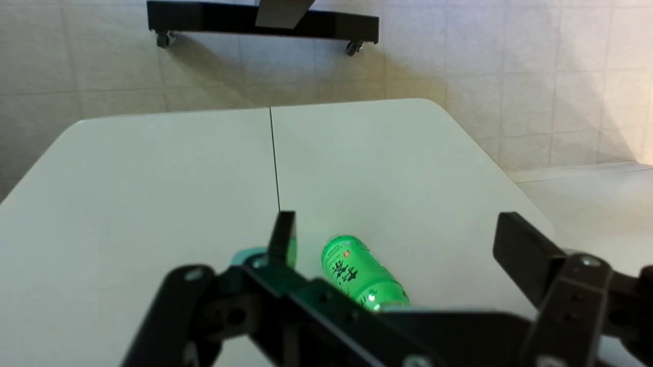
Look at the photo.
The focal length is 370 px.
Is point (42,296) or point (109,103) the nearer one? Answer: Point (42,296).
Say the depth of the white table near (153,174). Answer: 0.46 m.
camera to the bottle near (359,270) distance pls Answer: 0.43 m.
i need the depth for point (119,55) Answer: 1.11 m.
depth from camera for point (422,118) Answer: 0.53 m.
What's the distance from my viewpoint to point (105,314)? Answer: 0.48 m.
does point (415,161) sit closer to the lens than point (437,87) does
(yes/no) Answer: Yes.
